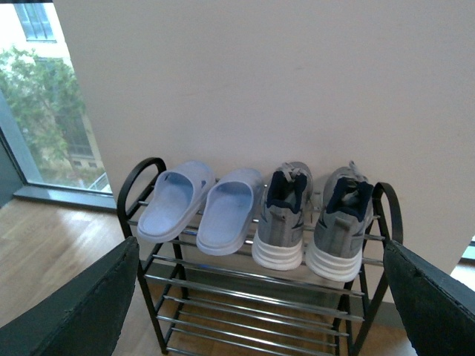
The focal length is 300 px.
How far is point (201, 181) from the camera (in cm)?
56.6
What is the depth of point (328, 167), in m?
0.597
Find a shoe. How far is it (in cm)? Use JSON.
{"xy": [277, 237], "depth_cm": 45.6}
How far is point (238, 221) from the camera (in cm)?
50.8
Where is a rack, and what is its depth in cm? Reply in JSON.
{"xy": [266, 313], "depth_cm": 84.8}
